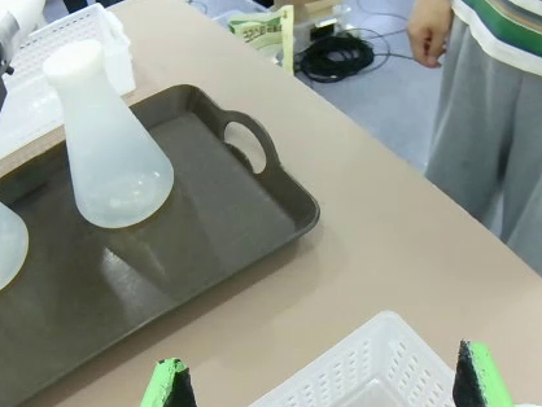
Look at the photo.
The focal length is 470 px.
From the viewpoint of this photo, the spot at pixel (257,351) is 13.9 inches away.
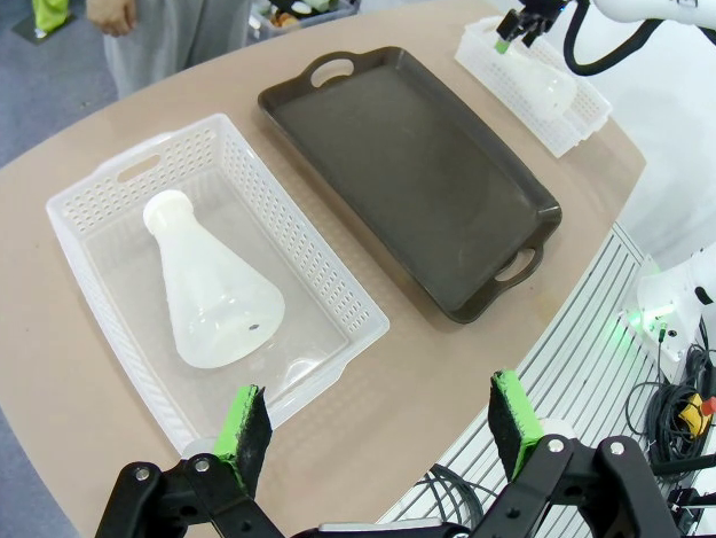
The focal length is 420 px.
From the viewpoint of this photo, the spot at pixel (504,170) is 23.4 inches away.
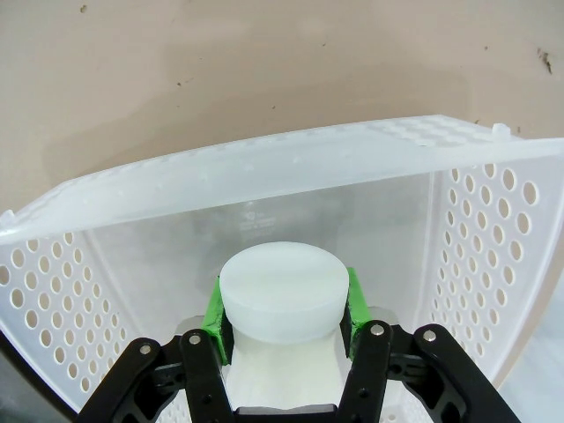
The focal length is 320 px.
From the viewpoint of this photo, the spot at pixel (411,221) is 6.4 inches away.
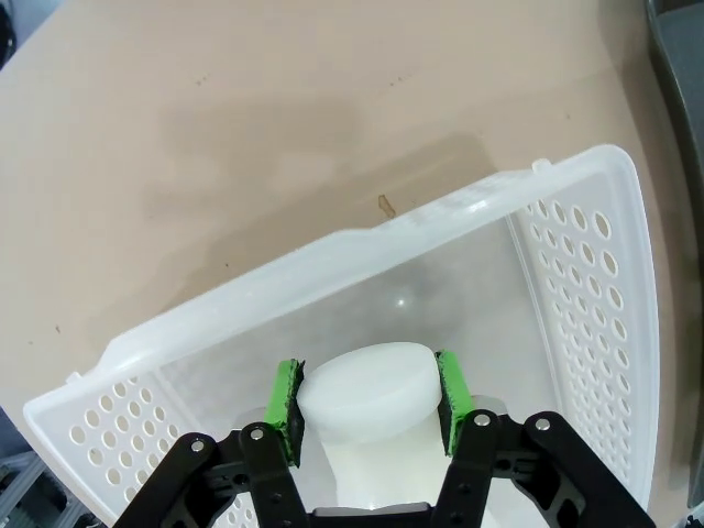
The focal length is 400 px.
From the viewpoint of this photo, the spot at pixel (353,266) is 3.3 inches away.
